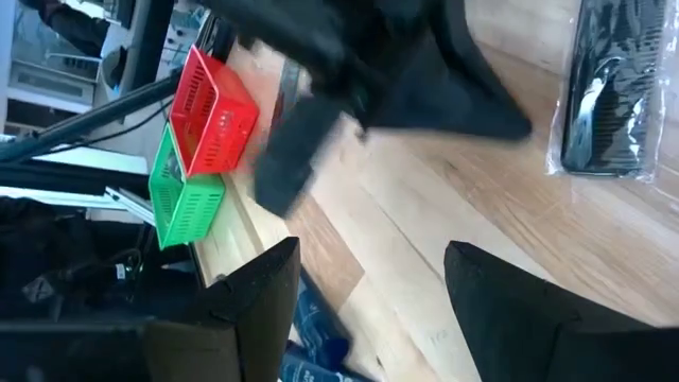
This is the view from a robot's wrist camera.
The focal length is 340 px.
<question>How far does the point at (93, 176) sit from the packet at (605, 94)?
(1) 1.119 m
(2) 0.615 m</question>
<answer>(2) 0.615 m</answer>
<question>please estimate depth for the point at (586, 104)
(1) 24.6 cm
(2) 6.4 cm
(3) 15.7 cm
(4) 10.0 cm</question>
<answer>(3) 15.7 cm</answer>
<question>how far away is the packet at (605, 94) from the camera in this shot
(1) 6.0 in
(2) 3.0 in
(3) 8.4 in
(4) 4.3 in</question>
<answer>(1) 6.0 in</answer>
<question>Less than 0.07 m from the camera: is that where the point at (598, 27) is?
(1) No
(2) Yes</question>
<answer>(1) No</answer>
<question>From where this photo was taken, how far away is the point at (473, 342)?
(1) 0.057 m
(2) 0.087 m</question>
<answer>(2) 0.087 m</answer>
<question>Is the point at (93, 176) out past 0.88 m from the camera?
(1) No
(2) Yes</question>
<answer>(1) No</answer>
